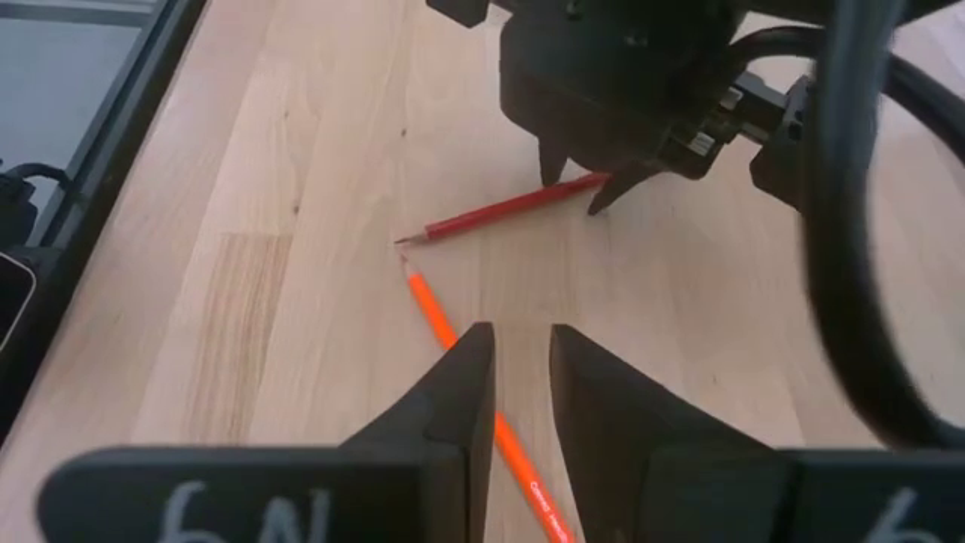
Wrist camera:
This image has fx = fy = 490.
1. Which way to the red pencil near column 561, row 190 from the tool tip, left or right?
right
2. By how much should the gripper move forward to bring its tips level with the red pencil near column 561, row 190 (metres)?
0.168
